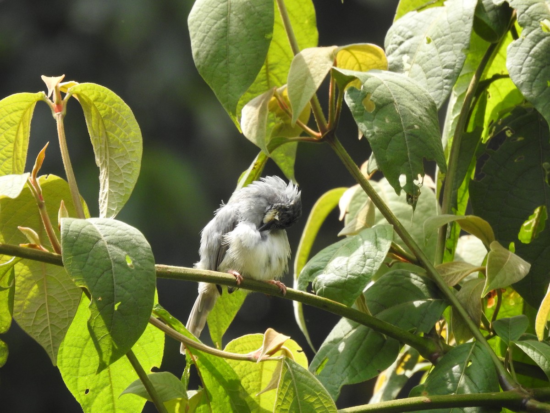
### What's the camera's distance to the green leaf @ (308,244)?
54.2 cm

